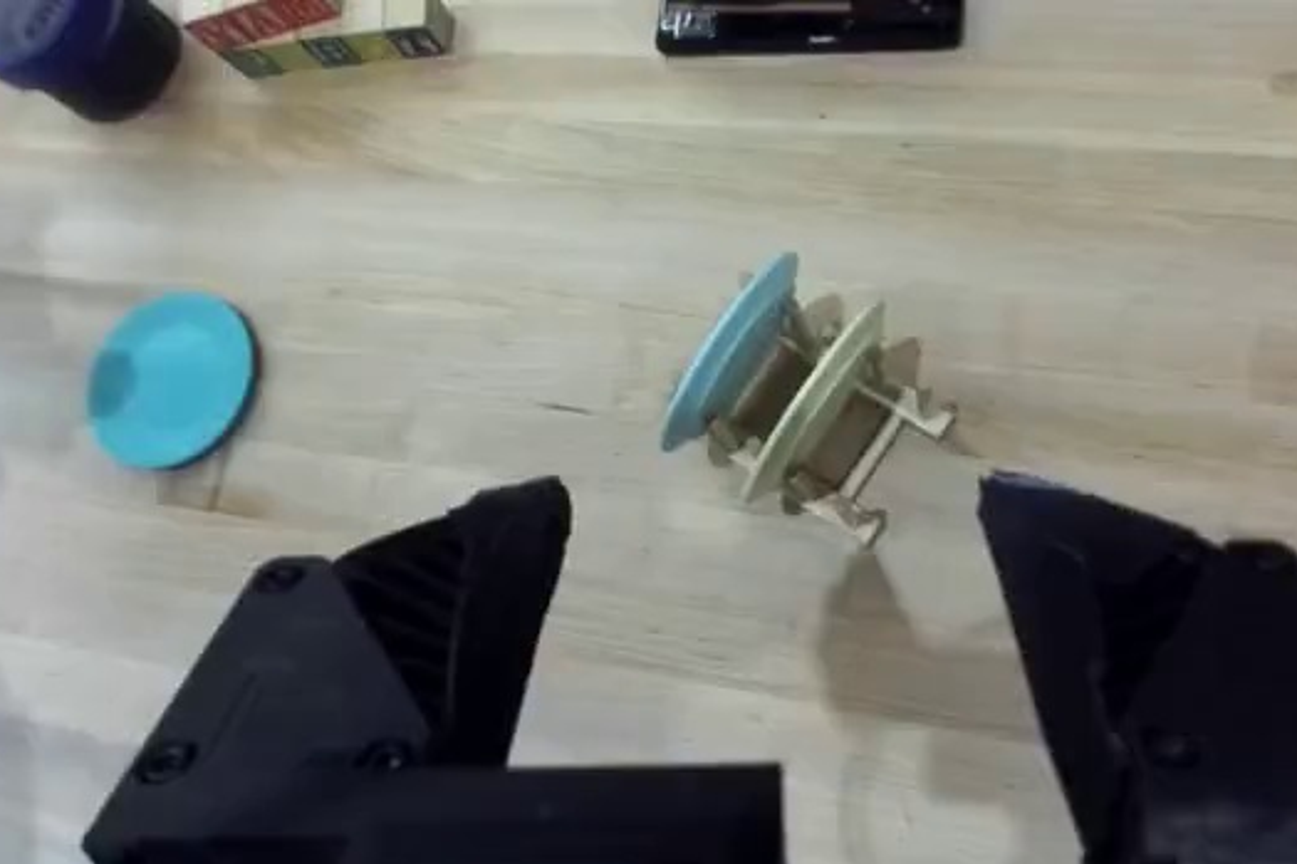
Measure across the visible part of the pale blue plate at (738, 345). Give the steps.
Actual span ≈ 10.7 cm
Edge pixels: (669, 449), (797, 257)
Span in pixels = √((797 − 669)² + (449 − 257)²) = 231 px
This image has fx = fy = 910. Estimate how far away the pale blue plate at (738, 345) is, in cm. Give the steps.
Distance = focal length × actual span / span in pixels = 910 × 10.7 / 231 = 42.2 cm
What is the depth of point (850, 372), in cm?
40.2
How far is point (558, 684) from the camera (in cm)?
48.7
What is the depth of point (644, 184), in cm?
54.6
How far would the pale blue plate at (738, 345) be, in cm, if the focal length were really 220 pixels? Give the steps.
Distance = focal length × actual span / span in pixels = 220 × 10.7 / 231 = 10.2 cm
